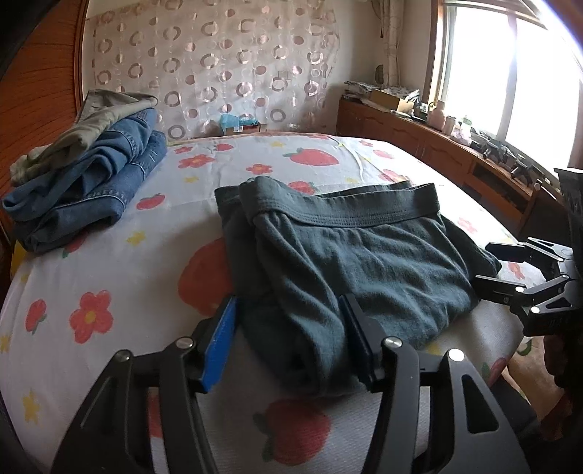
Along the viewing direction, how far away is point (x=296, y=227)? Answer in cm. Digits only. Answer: 14.1
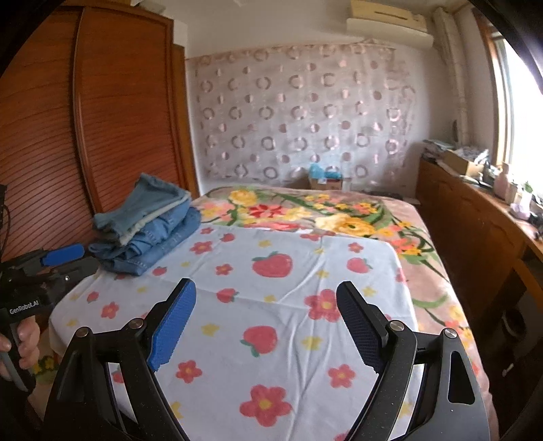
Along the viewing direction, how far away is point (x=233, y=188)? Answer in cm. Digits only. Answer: 155.9
